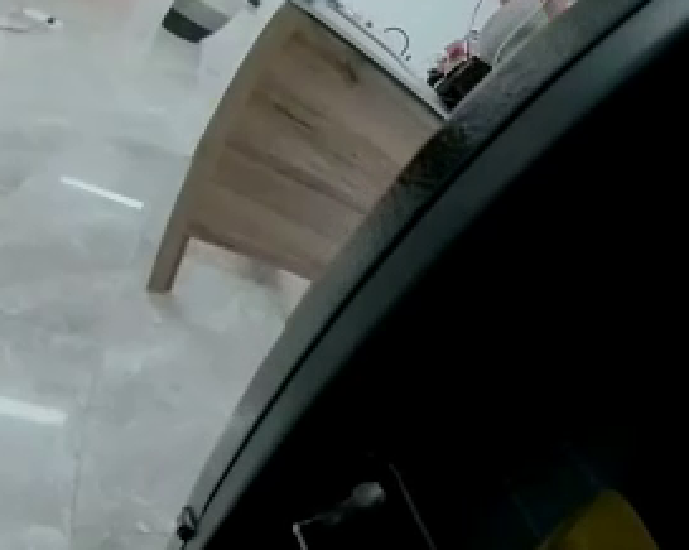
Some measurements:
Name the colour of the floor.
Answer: Light grey
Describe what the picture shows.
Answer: A tilted, blurry view shows a wood-panelled piece of furniture standing on a shiny pale floor, with a large dark curved edge and a black area filling the lower right.
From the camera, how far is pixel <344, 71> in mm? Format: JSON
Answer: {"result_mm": 773}
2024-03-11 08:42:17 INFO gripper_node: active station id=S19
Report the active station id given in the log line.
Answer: The active station id is S19.
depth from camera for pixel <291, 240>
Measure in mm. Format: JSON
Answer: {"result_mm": 1018}
